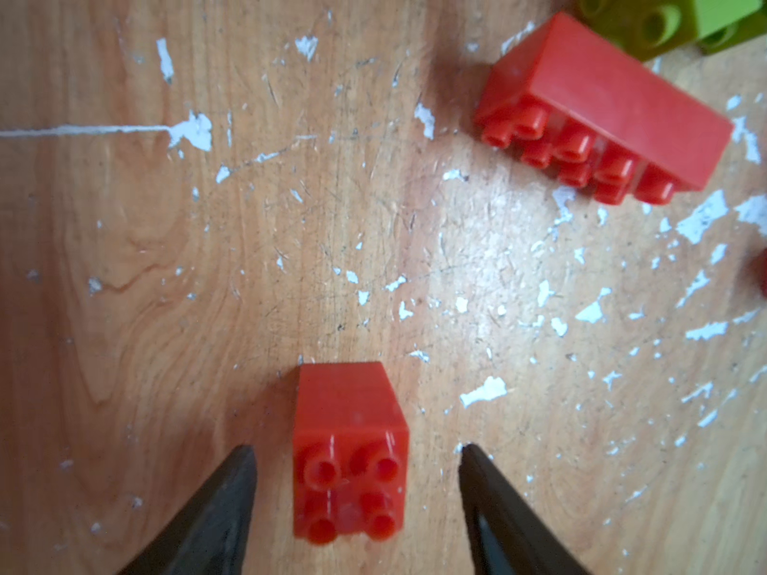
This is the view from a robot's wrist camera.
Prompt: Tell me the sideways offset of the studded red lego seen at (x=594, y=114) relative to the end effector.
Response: Right: 2.7 inches.

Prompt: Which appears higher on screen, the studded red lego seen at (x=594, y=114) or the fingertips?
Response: The studded red lego seen at (x=594, y=114).

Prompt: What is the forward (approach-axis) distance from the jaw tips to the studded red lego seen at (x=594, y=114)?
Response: Roughly 1.5 inches.

